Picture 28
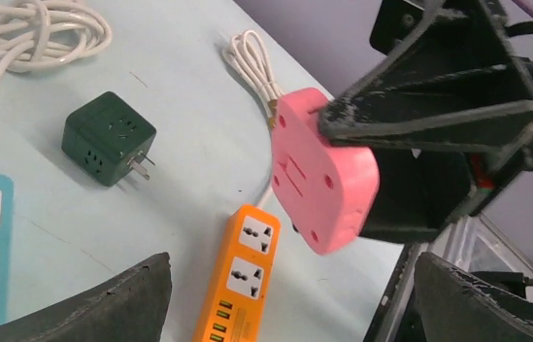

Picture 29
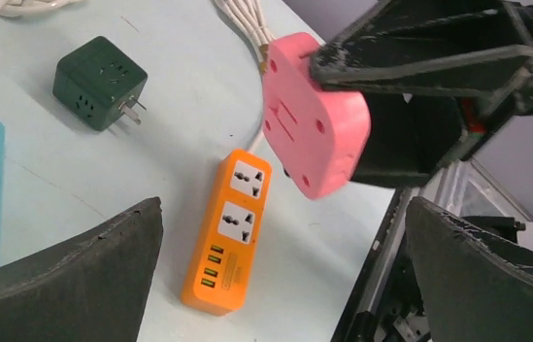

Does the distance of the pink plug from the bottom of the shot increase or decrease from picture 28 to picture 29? increase
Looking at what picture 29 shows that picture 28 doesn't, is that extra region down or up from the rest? down
